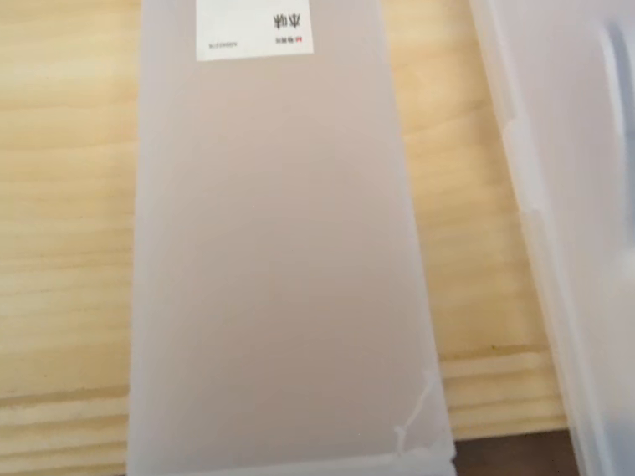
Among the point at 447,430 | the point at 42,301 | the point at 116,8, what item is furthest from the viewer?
the point at 116,8

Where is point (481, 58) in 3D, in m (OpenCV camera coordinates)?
(0.056, -0.057, 0.191)

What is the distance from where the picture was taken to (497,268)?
0.165 m

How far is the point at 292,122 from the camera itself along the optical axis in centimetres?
15.0

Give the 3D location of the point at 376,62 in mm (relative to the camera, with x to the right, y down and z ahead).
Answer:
(17, -46, 156)

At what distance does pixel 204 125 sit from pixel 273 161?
0.84 inches

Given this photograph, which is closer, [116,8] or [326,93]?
[326,93]

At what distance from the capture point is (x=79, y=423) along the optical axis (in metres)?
0.153

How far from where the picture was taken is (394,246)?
0.139 metres

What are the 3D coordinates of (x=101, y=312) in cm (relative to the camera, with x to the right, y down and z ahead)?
(-6.4, 2.1, 16.6)

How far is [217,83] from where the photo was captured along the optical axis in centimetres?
15.3

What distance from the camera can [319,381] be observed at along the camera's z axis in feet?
0.418

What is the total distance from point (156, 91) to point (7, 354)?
3.24 inches

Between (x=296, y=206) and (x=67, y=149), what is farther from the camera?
(x=67, y=149)

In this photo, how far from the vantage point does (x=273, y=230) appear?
0.141 metres

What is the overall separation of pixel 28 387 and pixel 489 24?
0.167 m

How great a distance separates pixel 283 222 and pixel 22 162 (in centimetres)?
10.0

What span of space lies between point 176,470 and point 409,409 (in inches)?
2.03

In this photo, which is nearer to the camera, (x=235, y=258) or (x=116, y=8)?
(x=235, y=258)

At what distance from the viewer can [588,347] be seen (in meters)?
0.140

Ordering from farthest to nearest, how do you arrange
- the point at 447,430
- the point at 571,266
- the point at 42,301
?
the point at 42,301 > the point at 571,266 > the point at 447,430

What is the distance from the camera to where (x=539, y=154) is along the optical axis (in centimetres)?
15.5

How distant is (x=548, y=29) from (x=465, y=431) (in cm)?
11.0
